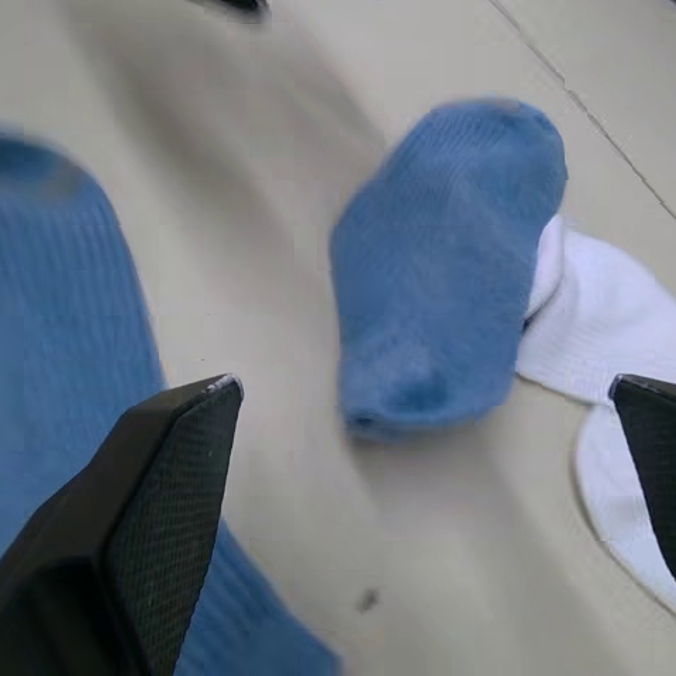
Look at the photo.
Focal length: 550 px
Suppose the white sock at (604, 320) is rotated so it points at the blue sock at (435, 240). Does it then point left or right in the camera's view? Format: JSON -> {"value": "left"}
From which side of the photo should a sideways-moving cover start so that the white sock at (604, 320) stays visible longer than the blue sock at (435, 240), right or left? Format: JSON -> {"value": "left"}
